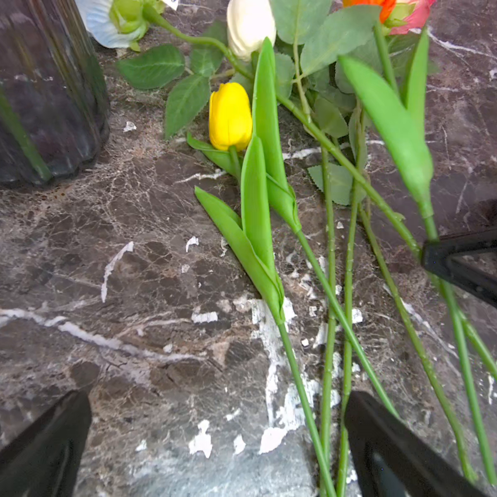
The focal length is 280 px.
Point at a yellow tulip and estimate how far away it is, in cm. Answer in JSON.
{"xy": [230, 119], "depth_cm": 20.2}
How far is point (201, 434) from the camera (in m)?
0.17
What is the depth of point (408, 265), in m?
0.24
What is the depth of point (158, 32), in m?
0.25
